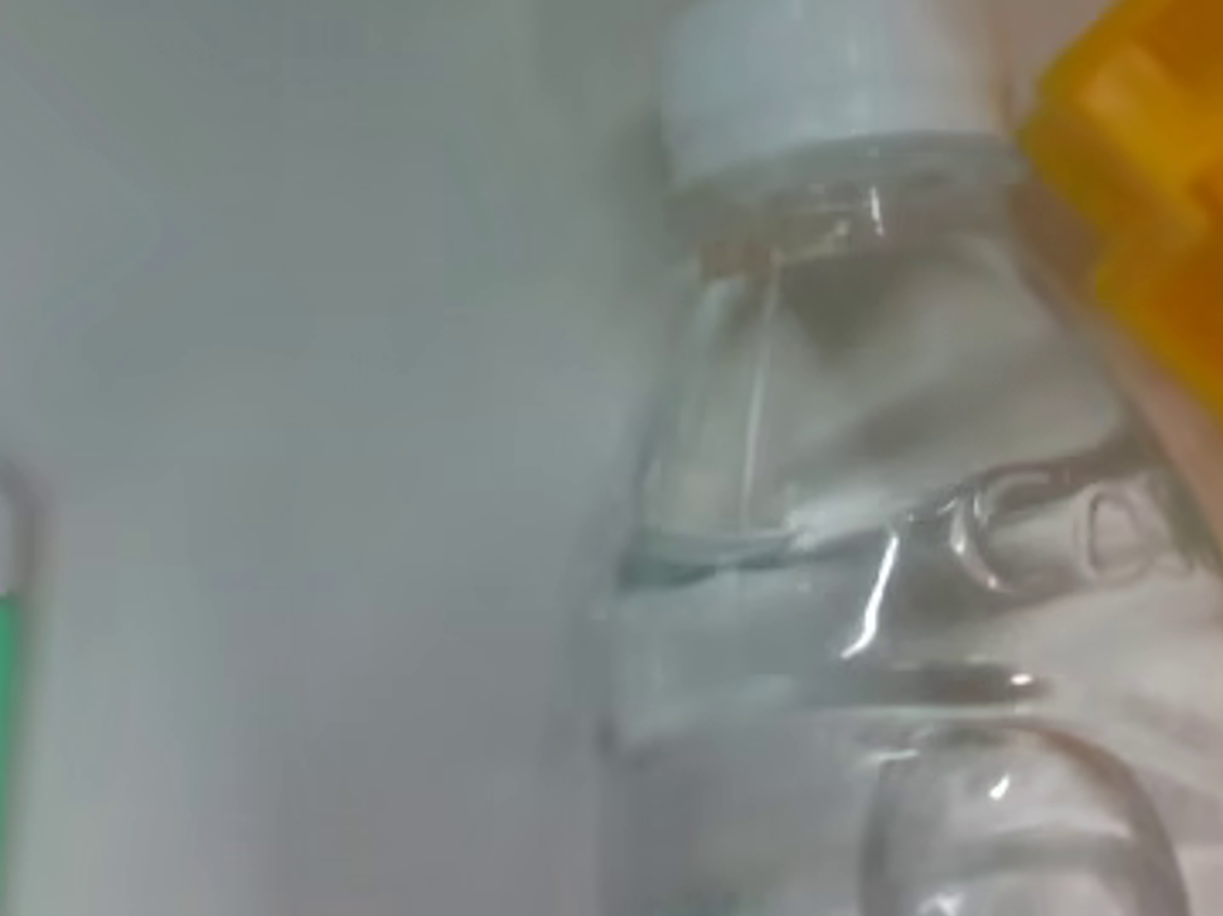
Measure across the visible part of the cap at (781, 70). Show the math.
Real size ≈ 3.0 cm
Endpoints: (664, 88), (997, 38)
Size in pixels = √((997 - 664)² + (88 - 38)²) = 337 px
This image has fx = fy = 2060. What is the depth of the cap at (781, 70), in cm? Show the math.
Depth = focal length × real size / size in pixels = 2060 × 3.0 / 337 = 18.3 cm
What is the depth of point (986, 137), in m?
0.186
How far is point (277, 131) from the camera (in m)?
0.222
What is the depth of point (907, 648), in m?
0.179
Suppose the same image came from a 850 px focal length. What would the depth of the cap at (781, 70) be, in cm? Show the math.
Depth = focal length × real size / size in pixels = 850 × 3.0 / 337 = 7.6 cm
